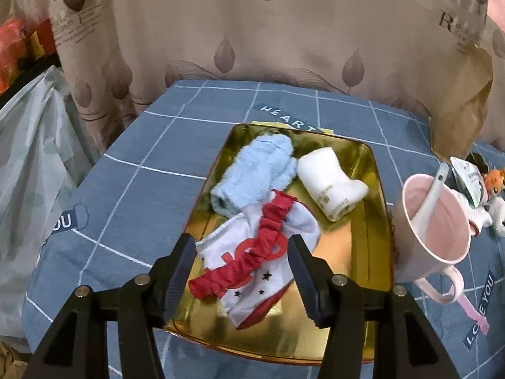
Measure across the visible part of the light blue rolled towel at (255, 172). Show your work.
Physical size ≈ 11.4 cm
Edges: (211, 204), (293, 147)
Apparent size = sqrt((293 - 211)^2 + (204 - 147)^2) = 100 px
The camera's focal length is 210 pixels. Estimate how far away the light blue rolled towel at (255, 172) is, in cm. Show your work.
Depth = focal length * physical size / apparent size = 210 * 11.4 / 100 = 23.9 cm
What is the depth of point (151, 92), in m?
0.491
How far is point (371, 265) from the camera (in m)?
0.167
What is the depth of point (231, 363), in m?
0.129
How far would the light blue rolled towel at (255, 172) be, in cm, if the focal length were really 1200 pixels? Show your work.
Depth = focal length * physical size / apparent size = 1200 * 11.4 / 100 = 136.8 cm
